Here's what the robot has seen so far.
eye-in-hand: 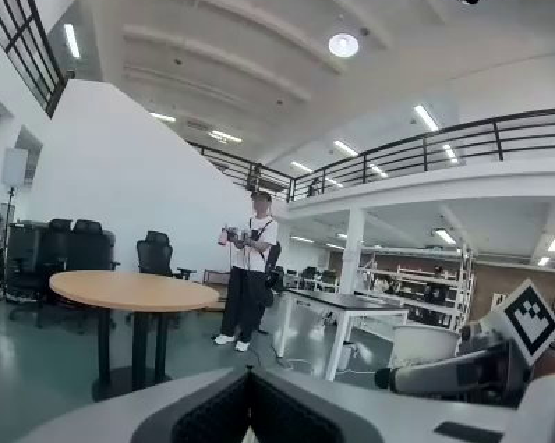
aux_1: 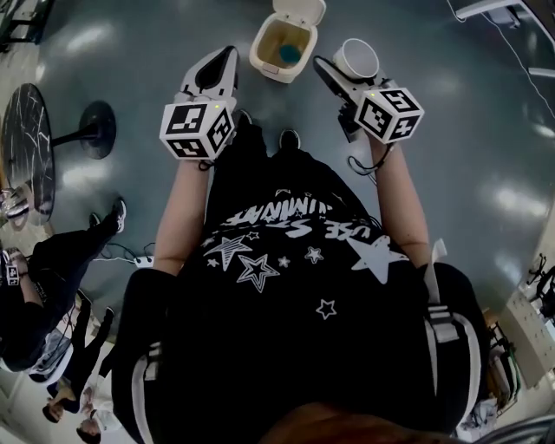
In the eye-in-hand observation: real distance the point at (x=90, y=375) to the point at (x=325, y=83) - 726 centimetres.
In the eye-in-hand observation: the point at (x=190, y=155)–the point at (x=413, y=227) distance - 532 centimetres.
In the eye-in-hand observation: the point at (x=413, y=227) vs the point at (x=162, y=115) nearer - The point at (x=413, y=227).
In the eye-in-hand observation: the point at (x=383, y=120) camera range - 557 centimetres.
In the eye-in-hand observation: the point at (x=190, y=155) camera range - 336 centimetres.
